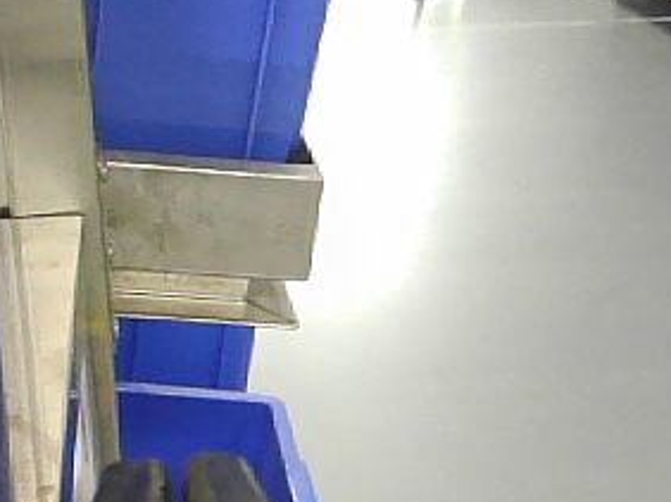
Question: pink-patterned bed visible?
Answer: No.

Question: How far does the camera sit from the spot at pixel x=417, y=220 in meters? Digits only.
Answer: 2.77

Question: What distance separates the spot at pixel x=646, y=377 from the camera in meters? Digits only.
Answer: 2.19

